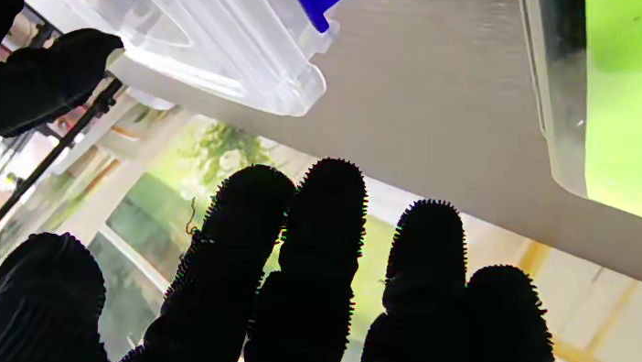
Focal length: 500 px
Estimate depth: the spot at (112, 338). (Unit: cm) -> ~55.3 cm
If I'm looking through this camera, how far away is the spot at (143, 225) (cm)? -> ~65.1 cm
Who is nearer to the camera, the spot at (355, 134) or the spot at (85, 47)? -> the spot at (85, 47)
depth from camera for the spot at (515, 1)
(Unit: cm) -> ~18.6 cm
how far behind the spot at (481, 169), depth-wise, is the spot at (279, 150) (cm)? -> ~26.0 cm
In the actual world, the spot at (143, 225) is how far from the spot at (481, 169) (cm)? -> ~46.6 cm
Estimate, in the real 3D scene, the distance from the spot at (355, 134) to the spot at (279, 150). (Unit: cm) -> ~18.9 cm
